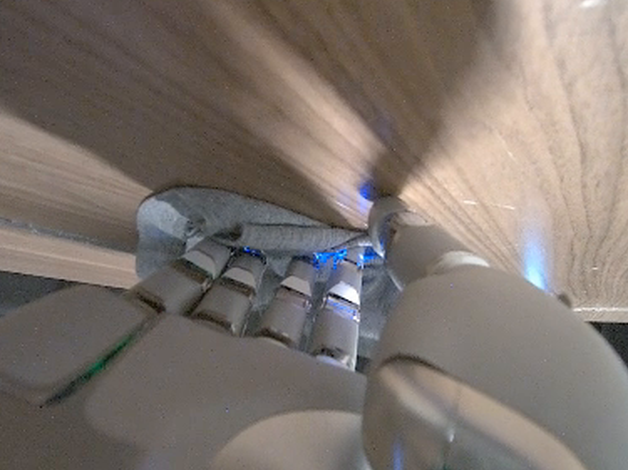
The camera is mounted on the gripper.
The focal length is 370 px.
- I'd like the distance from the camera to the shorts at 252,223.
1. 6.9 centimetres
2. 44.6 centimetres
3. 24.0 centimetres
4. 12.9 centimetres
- 4
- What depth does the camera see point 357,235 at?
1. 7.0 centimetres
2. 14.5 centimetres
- 2
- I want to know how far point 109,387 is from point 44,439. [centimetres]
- 1.0 centimetres
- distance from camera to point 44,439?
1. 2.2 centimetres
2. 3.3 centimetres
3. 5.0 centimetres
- 3
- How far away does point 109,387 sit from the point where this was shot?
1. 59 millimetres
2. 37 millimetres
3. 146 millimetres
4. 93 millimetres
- 1
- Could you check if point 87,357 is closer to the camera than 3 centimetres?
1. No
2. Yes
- 1
